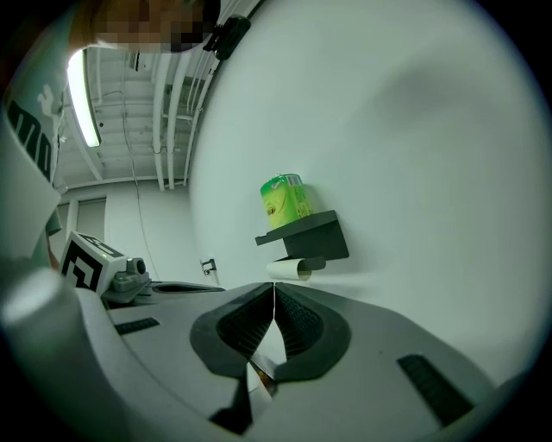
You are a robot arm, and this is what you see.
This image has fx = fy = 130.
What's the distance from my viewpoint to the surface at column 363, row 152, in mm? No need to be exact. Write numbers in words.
one hundred eighty-six millimetres
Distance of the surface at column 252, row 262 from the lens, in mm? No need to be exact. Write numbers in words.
five hundred ten millimetres
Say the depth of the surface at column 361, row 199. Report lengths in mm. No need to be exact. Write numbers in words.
two hundred two millimetres
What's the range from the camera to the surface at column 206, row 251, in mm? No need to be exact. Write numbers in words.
one thousand two hundred thirty-five millimetres
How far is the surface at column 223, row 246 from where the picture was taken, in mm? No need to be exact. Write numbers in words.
seven hundred sixty-six millimetres
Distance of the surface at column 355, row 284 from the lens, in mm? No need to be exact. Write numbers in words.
two hundred seventeen millimetres
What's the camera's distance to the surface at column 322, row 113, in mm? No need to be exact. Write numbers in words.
two hundred twenty-eight millimetres
